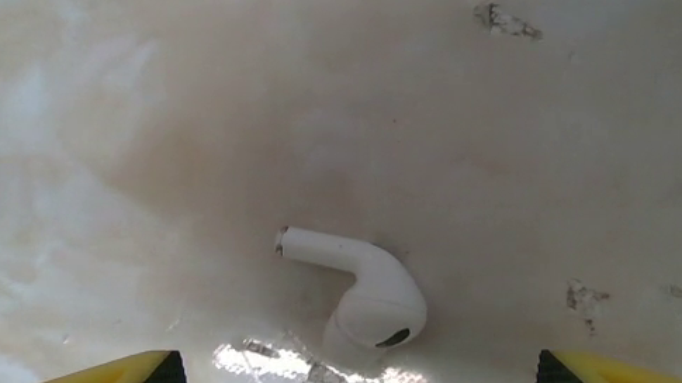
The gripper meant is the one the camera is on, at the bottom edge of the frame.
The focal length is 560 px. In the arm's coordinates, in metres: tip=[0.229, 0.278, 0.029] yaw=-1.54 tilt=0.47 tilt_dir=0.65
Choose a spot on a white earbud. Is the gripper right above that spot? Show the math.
White earbud: pixel (362, 292)
Going straight down, the gripper lands at: (386, 339)
Gap right in the picture ≈ -0.006 m
Gap up in the picture ≈ 0.009 m
Picture right, in the arm's axes = (cos(yaw), sin(yaw)) = (cos(-1.54), sin(-1.54)) = (0.031, -1.000)
Picture up, in the arm's axes = (-sin(yaw), cos(yaw)) = (1.000, 0.031)
Move = gap right · picture right + gap up · picture up = -0.006 · (0.031, -1.000) + 0.009 · (1.000, 0.031) = (0.009, 0.006) m
New position = tip + move = (0.229, 0.278) + (0.009, 0.006) = (0.238, 0.284) m
Distance to move = √(0.009² + 0.006²) = 0.011 m
Lined up (within 0.02 m)? 0.011 < 0.02, so yes
